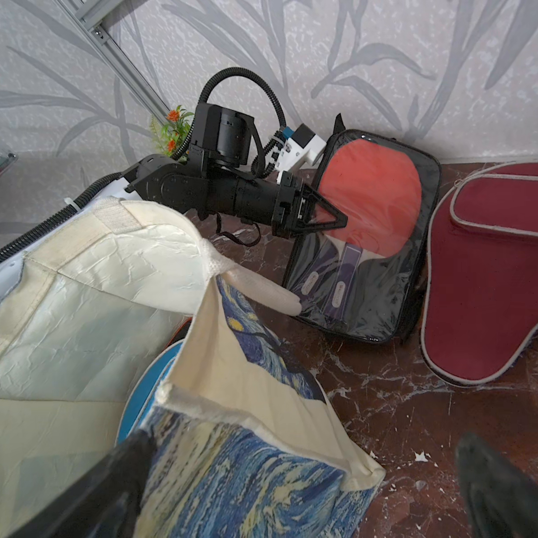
By how much, and which way, is the cream canvas bag located at (66, 326) off to the side of the gripper? Roughly is fine.
10 in to the left
What is the forward (approach-axis) distance from the jaw tips to the cream canvas bag located at (66, 326)? Roughly is fine.
8 in
